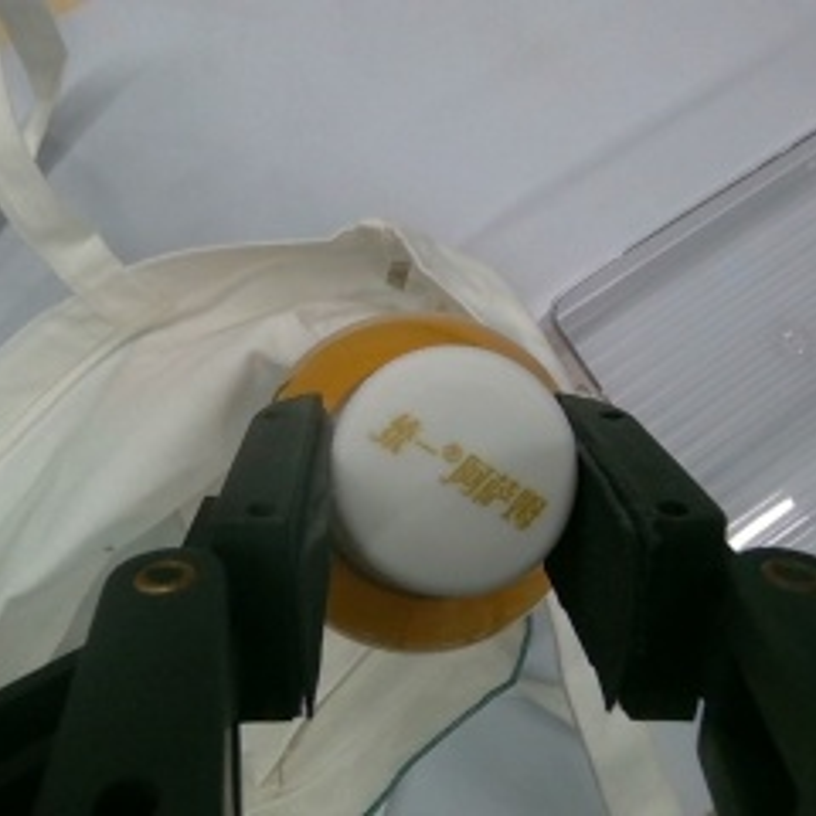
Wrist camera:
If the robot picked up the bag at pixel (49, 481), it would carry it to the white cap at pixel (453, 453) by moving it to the right in the frame.
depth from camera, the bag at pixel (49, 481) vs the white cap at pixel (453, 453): farther
